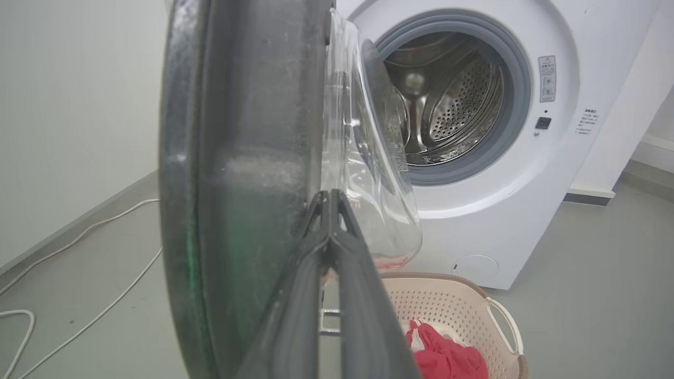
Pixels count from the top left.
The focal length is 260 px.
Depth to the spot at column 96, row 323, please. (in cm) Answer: 60 centimetres.
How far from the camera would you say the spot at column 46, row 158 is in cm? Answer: 69 centimetres.
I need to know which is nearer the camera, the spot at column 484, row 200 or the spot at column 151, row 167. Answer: The spot at column 484, row 200.
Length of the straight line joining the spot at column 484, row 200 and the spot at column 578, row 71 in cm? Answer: 29 centimetres.
